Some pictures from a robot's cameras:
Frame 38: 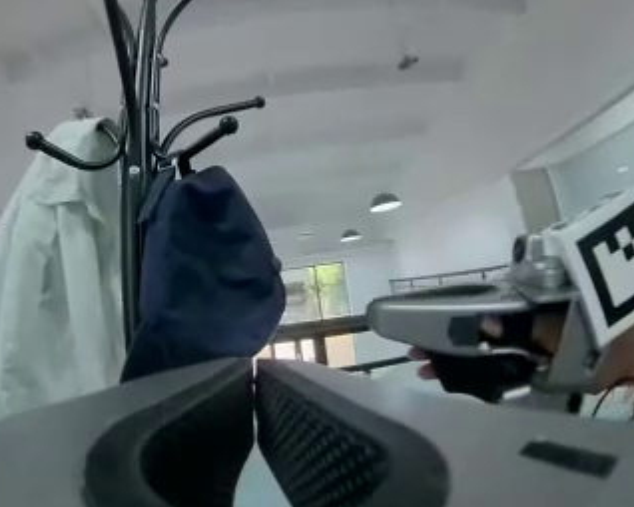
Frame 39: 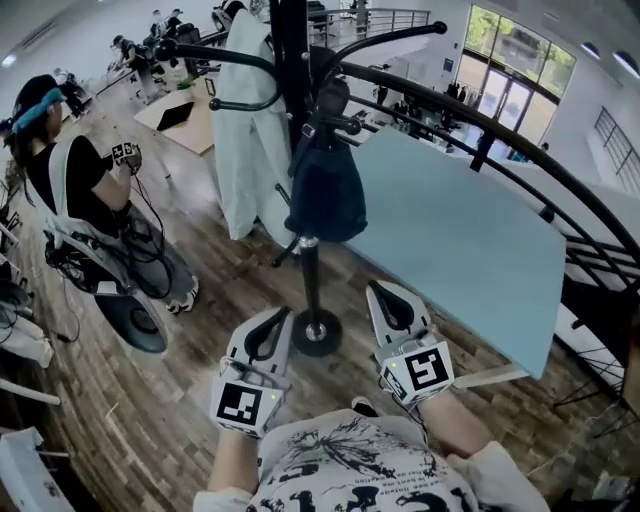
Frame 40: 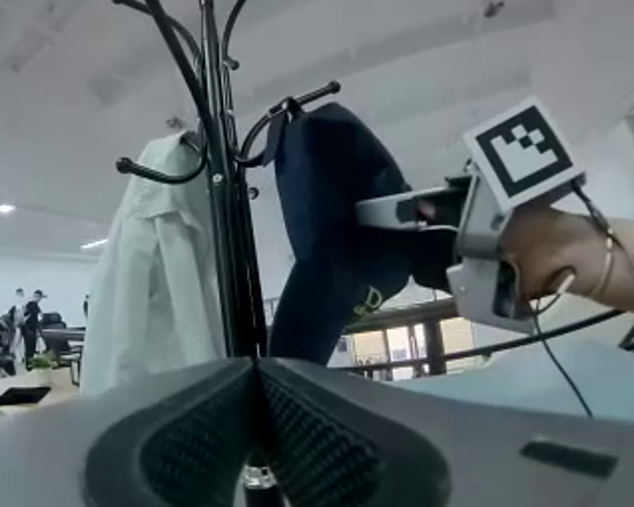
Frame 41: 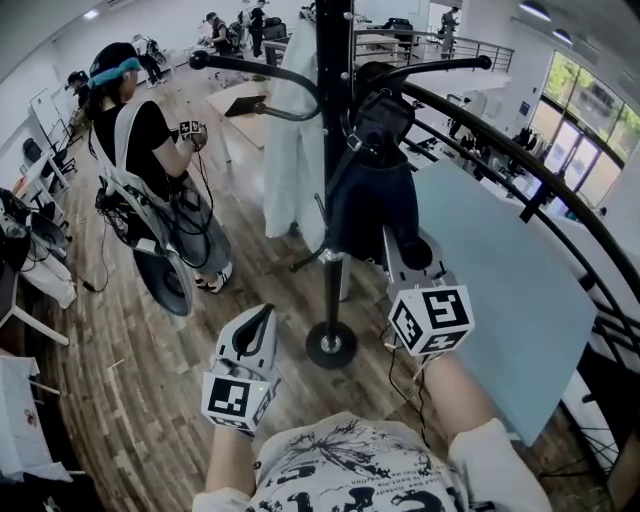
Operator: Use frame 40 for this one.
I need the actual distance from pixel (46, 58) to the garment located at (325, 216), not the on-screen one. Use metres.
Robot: The distance is about 3.33 meters.
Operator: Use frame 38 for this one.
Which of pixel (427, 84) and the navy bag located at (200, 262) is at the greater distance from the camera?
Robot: Pixel (427, 84) is the farther one.
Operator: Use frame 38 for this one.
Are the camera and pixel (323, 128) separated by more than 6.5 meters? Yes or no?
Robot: No
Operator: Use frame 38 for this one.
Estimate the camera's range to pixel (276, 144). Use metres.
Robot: The depth is 4.56 meters.
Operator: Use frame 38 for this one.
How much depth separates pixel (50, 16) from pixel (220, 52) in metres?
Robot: Just about 1.20 meters.
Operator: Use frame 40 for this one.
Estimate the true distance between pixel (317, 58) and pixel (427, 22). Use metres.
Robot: It comes to 1.31 meters.
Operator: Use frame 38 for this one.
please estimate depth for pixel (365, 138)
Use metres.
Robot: Somewhere near 4.84 meters.
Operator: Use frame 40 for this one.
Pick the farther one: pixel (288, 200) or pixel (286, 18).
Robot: Probably pixel (286, 18).
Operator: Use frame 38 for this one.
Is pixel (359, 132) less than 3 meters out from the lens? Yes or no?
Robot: No
